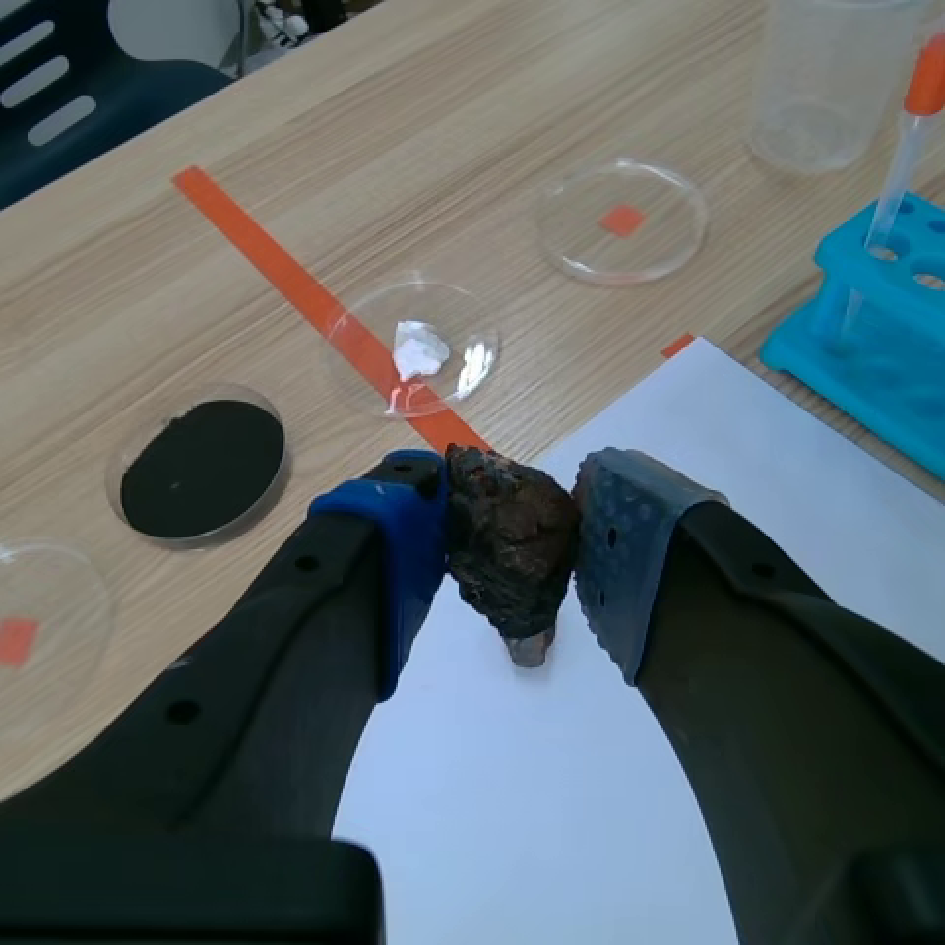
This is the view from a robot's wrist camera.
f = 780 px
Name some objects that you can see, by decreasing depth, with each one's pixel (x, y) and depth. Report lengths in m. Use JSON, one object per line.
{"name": "clear petri dish", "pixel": [625, 221], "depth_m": 0.423}
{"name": "orange tape strip", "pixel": [363, 351], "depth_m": 0.398}
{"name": "clear petri dish", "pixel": [359, 363], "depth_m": 0.395}
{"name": "clear plastic cup", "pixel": [831, 69], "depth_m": 0.379}
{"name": "clear petri dish", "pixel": [201, 467], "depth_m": 0.369}

